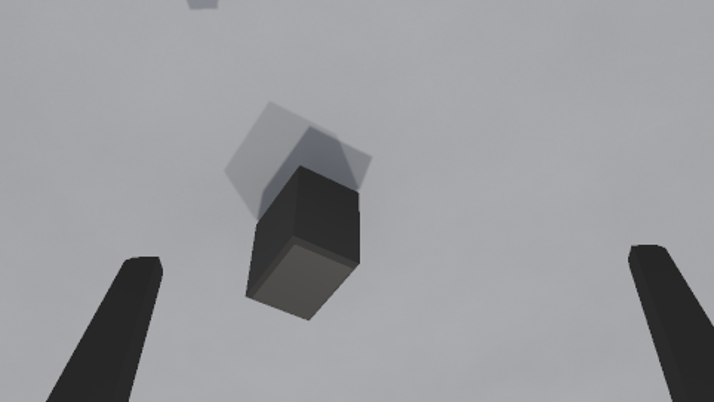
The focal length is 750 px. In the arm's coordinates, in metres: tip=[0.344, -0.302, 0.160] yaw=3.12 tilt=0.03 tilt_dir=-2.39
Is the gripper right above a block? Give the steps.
Block: pixel (305, 245)
Going straight down, the gripper lands at: (387, 90)
Error right in the image ≈ -0.023 m
Error up in the image ≈ -0.027 m
Image right, in the arm's axes = (cos(yaw), sin(yaw)) = (cos(3.12), sin(3.12)) = (-1.000, 0.022)
Image up, in the arm's axes = (-sin(yaw), cos(yaw)) = (-0.022, -1.000)
Move = error right * image right + error up * image up = -0.023 * (-1.000, 0.022) + (-0.027) * (-0.022, -1.000) = (0.024, 0.026) m
Target = tip + move = (0.344, -0.302) + (0.024, 0.026) = (0.368, -0.276) m
Distance to move = sqrt(0.024^2 + 0.026^2) = 0.035 m
Lined up (within 0.02 m)? 0.035 >= 0.02, so no
